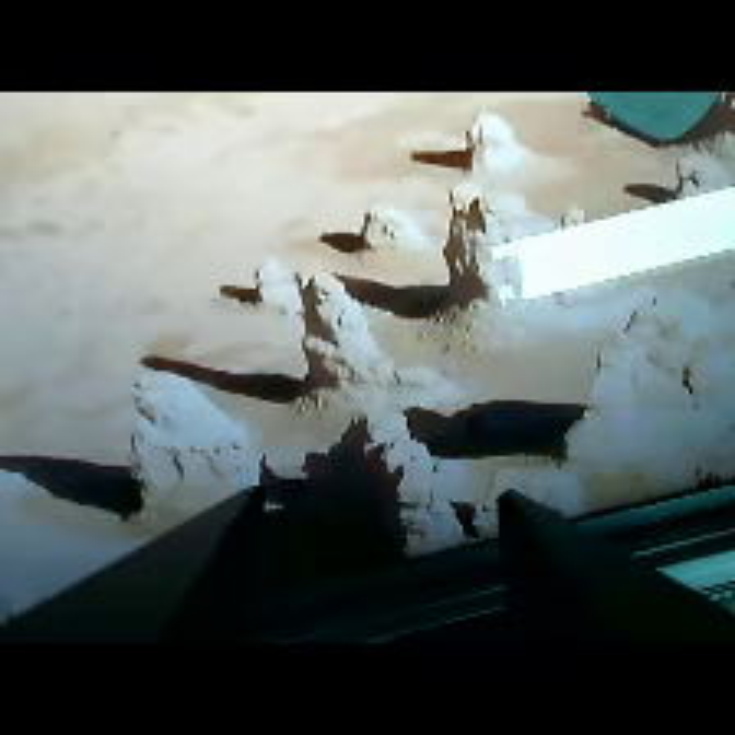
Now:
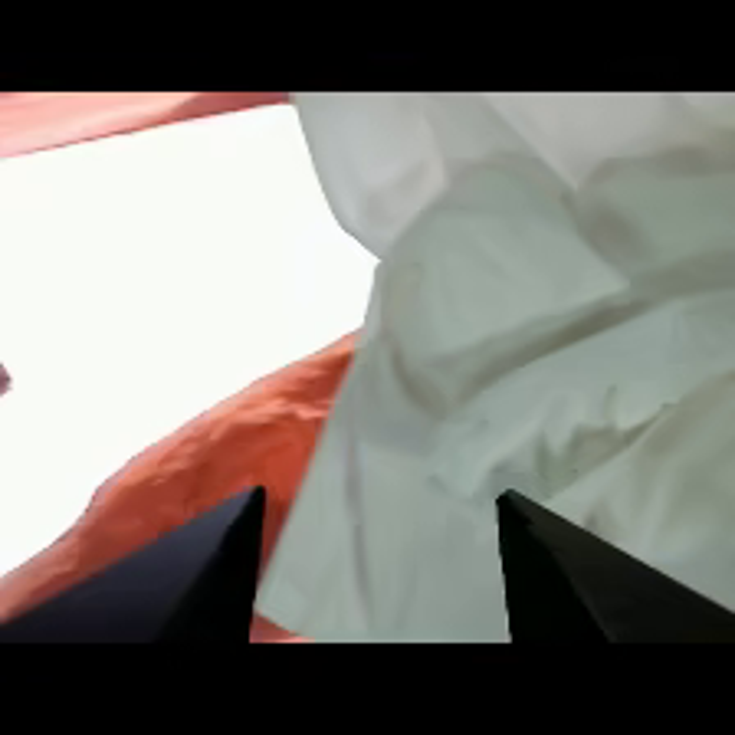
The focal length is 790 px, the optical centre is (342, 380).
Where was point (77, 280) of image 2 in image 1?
out of view
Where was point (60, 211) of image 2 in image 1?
out of view
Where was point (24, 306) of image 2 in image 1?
out of view
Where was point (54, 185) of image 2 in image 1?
out of view
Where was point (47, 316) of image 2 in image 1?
out of view
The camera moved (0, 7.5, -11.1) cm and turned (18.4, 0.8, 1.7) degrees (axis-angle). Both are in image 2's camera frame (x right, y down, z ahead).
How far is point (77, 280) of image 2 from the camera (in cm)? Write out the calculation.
Match in image 1: out of view, so can't triangulate
Estimated depth ~ 41.5 cm
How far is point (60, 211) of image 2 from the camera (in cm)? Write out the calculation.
Match in image 1: out of view, so can't triangulate
Estimated depth ~ 40.9 cm
